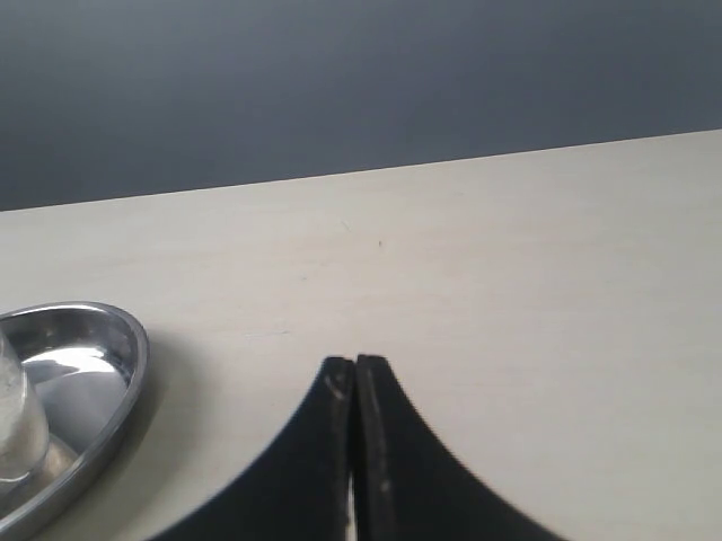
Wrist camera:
Input: What's the depth of pixel (545, 340) in this frame in m?
Output: 0.336 meters
Input: If I'm looking through this camera, how far away is pixel (582, 463) in m?
Output: 0.277 meters
Input: Pick the farther one: pixel (709, 166) or pixel (84, 145).
Output: pixel (84, 145)
Input: Pixel (530, 125) and pixel (417, 458): which one is nearer to the camera?
Output: pixel (417, 458)
Input: Depth estimate for pixel (59, 130), please. Give it in m.
Output: 0.796 meters
Input: Estimate, in the real 3D scene, the distance from pixel (84, 145) to pixel (709, 166). Give it in m.
Output: 0.775 meters
Input: If I drew a straight line from pixel (545, 340) to pixel (417, 458), how long would it be in m?
Output: 0.279 meters
